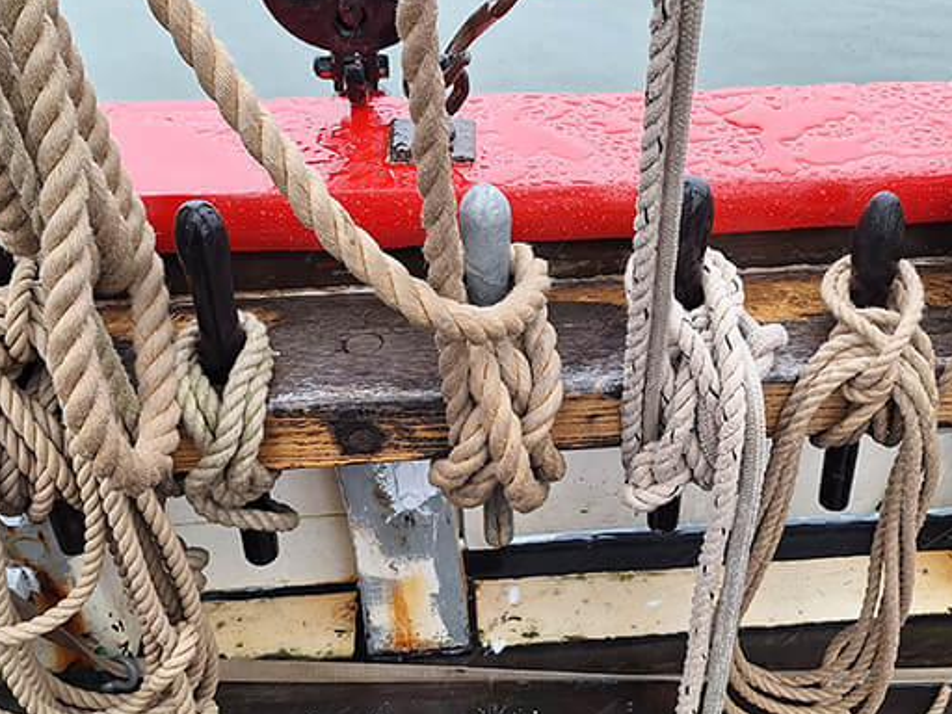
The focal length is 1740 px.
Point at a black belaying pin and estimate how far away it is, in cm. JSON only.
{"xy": [687, 290], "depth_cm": 184.2}
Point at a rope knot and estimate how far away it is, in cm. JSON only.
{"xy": [502, 402], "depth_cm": 175.8}
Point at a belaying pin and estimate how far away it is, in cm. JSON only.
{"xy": [863, 294], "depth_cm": 189.6}
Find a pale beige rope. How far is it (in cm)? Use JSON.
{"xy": [718, 467], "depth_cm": 176.5}
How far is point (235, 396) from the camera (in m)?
1.82
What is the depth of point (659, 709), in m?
2.35
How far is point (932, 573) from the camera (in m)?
2.53
